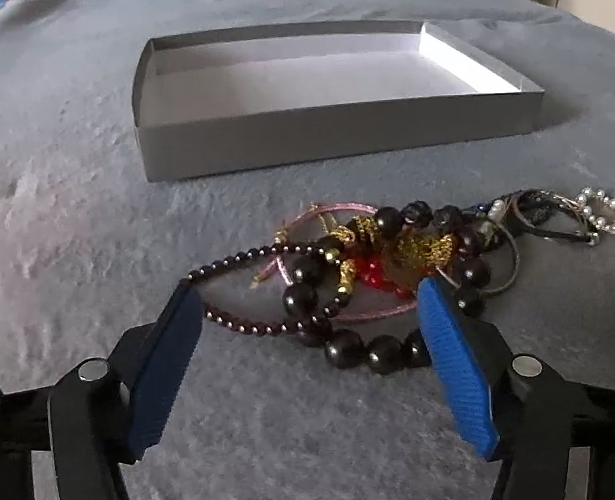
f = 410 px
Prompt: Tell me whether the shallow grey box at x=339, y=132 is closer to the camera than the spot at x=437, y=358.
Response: no

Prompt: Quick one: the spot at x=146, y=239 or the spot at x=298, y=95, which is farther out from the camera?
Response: the spot at x=298, y=95

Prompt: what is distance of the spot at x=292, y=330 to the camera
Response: roughly 15.1 centimeters

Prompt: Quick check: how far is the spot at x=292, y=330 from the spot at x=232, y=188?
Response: roughly 10.4 centimeters

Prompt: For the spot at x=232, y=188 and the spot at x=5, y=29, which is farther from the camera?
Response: the spot at x=5, y=29

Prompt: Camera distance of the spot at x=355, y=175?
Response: roughly 23.7 centimeters

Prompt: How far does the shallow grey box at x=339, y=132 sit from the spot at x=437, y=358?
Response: roughly 16.3 centimeters

